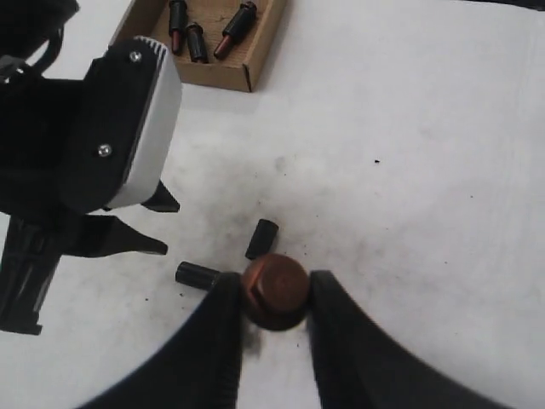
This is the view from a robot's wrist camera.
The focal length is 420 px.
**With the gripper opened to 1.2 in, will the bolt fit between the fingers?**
Yes

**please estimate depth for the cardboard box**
Roughly 16.0 in.

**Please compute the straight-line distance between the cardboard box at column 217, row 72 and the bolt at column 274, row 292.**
~13.2 in

